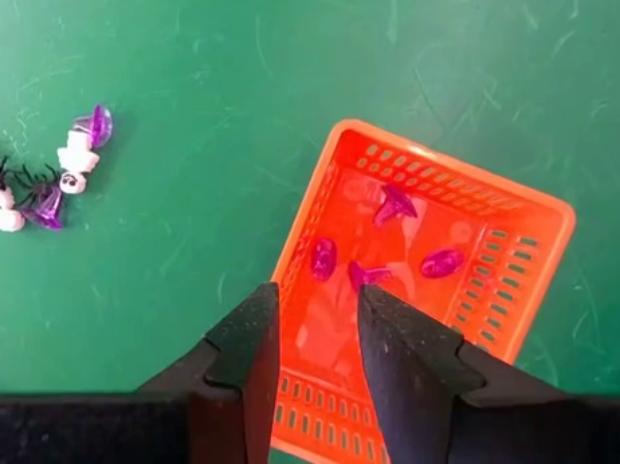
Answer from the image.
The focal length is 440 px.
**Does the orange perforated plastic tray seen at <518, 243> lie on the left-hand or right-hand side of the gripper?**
right

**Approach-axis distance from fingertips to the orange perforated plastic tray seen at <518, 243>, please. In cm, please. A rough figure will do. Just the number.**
10

